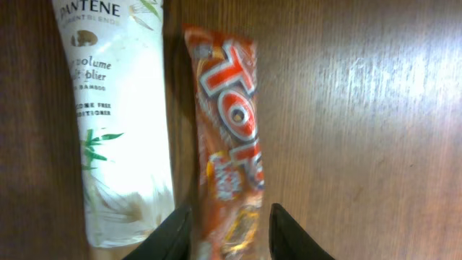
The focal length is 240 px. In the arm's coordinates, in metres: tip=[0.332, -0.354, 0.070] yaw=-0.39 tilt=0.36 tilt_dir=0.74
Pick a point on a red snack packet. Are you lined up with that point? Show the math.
Red snack packet: at (221, 53)
Going straight down, the gripper lands at: (215, 173)
Error right in the image ≈ 0.003 m
Error up in the image ≈ 0.074 m
Image right, in the arm's axes = (cos(yaw), sin(yaw)) = (cos(-0.39), sin(-0.39)) = (0.925, -0.380)
Image up, in the arm's axes = (-sin(yaw), cos(yaw)) = (0.380, 0.925)
Move = error right × image right + error up × image up = 0.003 × (0.925, -0.380) + 0.074 × (0.380, 0.925) = (0.031, 0.067) m
Goal = tip + move = (0.332, -0.354) + (0.031, 0.067) = (0.363, -0.287) m
Distance to move = √(0.031² + 0.067²) = 0.074 m
Lined up (within 0.02 m)? 0.074 ≥ 0.02, so no
